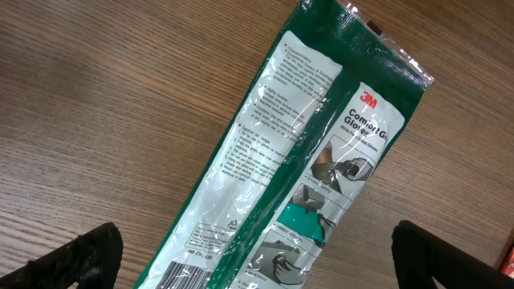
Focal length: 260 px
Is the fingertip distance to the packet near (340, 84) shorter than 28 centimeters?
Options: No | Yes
Yes
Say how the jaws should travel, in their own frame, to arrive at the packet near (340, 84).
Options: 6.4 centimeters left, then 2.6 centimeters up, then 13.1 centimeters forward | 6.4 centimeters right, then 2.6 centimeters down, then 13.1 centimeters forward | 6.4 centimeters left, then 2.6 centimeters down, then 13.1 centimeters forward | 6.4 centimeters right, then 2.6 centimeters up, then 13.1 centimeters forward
6.4 centimeters right, then 2.6 centimeters up, then 13.1 centimeters forward
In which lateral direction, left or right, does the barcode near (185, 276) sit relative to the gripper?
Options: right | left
left
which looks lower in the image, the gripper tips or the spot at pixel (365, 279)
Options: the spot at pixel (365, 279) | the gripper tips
the spot at pixel (365, 279)
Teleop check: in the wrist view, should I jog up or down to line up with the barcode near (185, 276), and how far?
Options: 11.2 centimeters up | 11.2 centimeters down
11.2 centimeters down
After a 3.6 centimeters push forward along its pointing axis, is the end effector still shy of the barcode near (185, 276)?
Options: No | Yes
Yes
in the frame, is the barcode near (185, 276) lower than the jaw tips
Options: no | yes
yes
